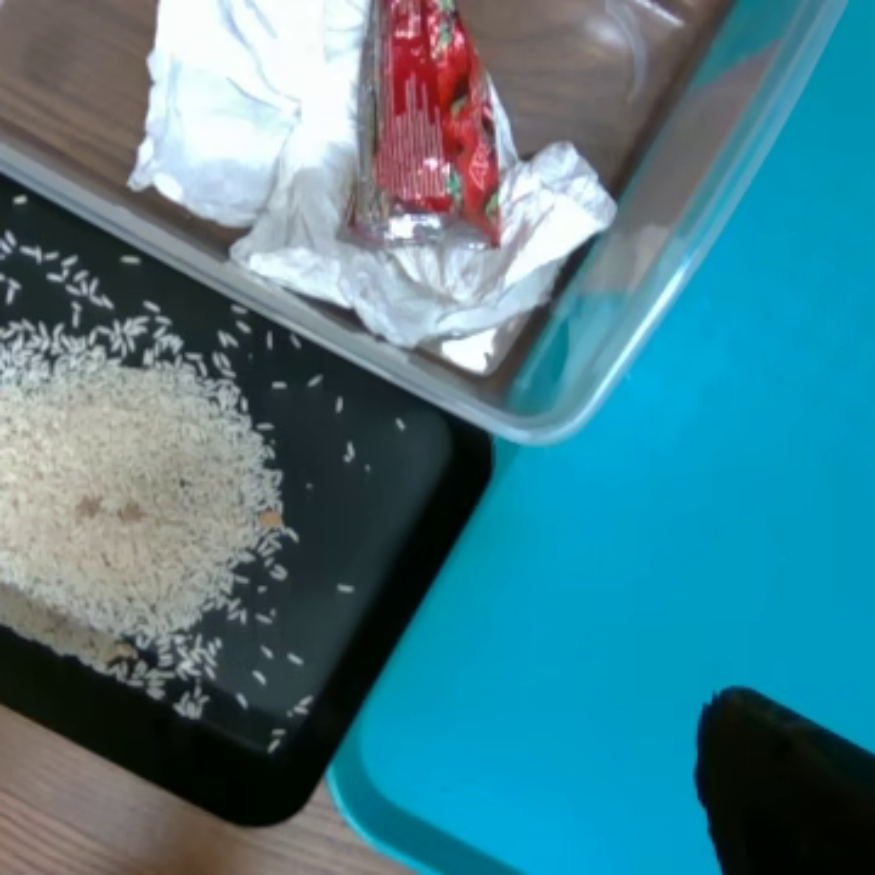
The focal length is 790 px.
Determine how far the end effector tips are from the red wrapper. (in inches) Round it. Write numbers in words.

Eight inches.

